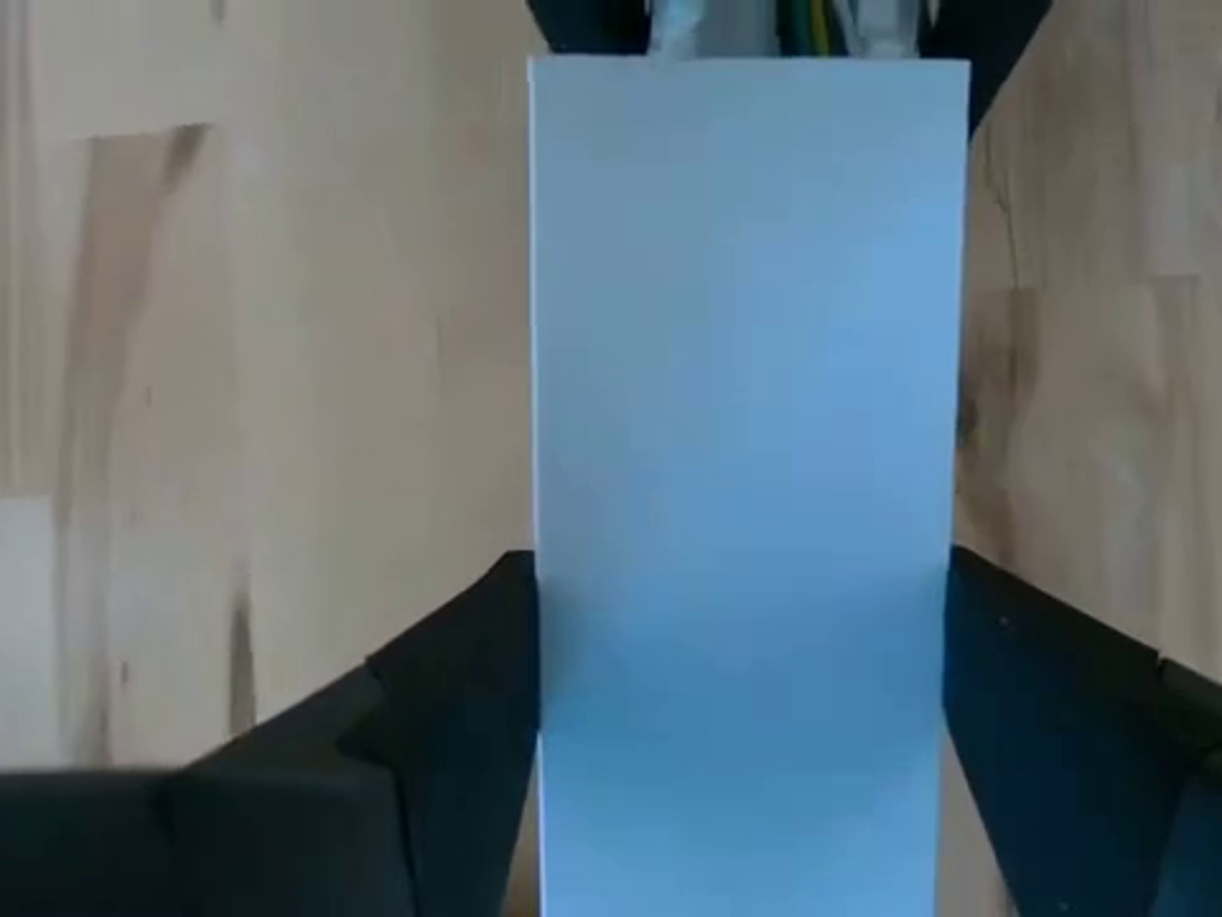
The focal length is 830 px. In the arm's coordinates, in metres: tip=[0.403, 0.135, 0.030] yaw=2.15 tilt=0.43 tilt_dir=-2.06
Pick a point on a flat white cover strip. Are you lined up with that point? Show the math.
Flat white cover strip: at (744, 459)
Going straight down, the gripper lands at: (747, 599)
Error right in the image ≈ 0.002 m
Error up in the image ≈ 0.018 m
Image right, in the arm's axes = (cos(yaw), sin(yaw)) = (cos(2.15), sin(2.15)) = (-0.547, 0.837)
Image up, in the arm's axes = (-sin(yaw), cos(yaw)) = (-0.837, -0.547)
Move = error right × image right + error up × image up = 0.002 × (-0.547, 0.837) + 0.018 × (-0.837, -0.547) = (-0.016, -0.008) m
Goal = tip + move = (0.403, 0.135) + (-0.016, -0.008) = (0.387, 0.127) m
Distance to move = √((-0.016)² + (-0.008)²) = 0.018 m
Lined up (within 0.02 m)? 0.018 < 0.02, so yes
